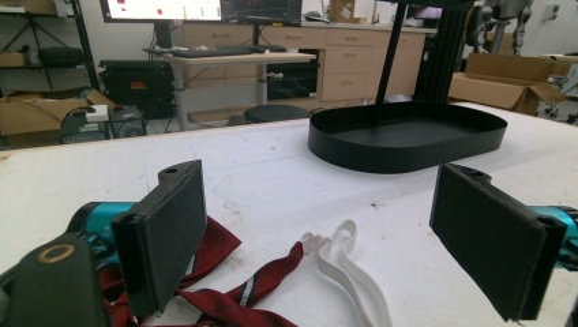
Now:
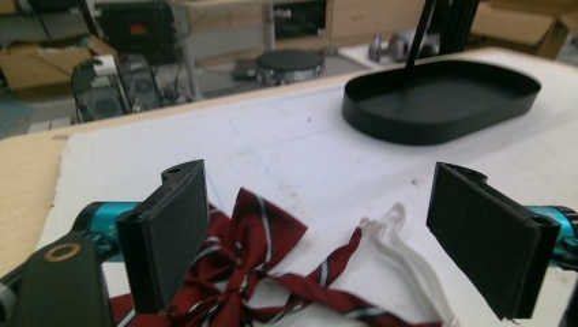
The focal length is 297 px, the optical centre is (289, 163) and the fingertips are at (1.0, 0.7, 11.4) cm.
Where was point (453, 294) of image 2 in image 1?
[398, 322]
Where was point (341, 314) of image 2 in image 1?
out of view
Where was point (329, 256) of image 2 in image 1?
[257, 271]
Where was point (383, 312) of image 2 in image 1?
out of view
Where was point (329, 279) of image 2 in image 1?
[252, 298]
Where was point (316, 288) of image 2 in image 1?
[234, 306]
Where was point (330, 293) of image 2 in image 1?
[249, 313]
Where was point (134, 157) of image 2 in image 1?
[76, 174]
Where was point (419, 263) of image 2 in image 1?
[367, 286]
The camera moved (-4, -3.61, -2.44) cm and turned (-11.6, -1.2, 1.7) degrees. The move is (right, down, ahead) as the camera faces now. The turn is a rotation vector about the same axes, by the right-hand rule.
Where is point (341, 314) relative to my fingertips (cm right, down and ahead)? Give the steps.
Same point in image 1: out of view, so can't triangulate
Depth: about 17.4 cm
Right of the camera = (x - centre x) * depth / focal length = (341 - 289) * 17.4 / 297 = 3.0 cm
Down from the camera = (y - centre y) * depth / focal length = (314 - 163) * 17.4 / 297 = 8.8 cm
Offset = (right, down, depth) - fingertips = (3.0, 8.8, 17.4) - (1.0, 0.7, 11.4) = (2.0, 8.1, 6.0) cm
Is that point where the fingertips would close? no
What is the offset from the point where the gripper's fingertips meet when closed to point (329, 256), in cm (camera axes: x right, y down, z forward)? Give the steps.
Same point in image 1: (257, 271)
Lens distortion: small
With the camera's turn undone = (257, 271) rotated by (11.6, 1.2, -1.7) degrees = (267, 207)
Disparity in x = 267 - 329 = -62 px
Pixels from centre = 267 - 289 = -22 px
Depth = (focal length * move right - pixels from centre * move ahead) / disparity = (297 * (-4) - (-22) * (-2.44)) / (-62) = (-1188 - 53.68) / (-62) = -1241.68 / (-62) = 20.0 cm
Right of the camera = (x - centre x) * depth / focal length = (329 - 289) * 20.0 / 297 = 2.7 cm
Down from the camera = (y - centre y) * depth / focal length = (256 - 163) * 20.0 / 297 = 6.3 cm
Offset = (right, down, depth) - fingertips = (2.7, 6.3, 20.0) - (1.0, 0.7, 11.4) = (1.7, 5.6, 8.6) cm
Is that point where the fingertips would close? no
